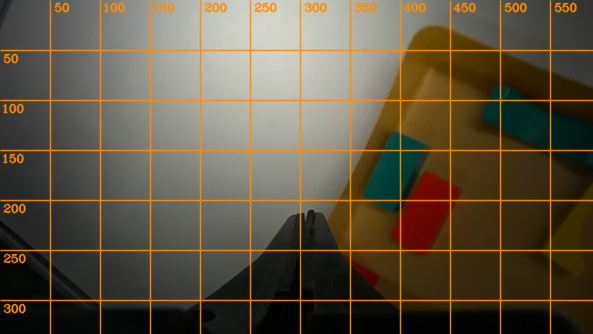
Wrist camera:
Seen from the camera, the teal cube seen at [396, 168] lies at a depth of 32.4 cm.
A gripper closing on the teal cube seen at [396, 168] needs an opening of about 2.8 cm.
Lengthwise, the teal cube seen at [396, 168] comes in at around 5.2 cm.
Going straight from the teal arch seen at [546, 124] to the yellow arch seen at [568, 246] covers 7.6 cm.
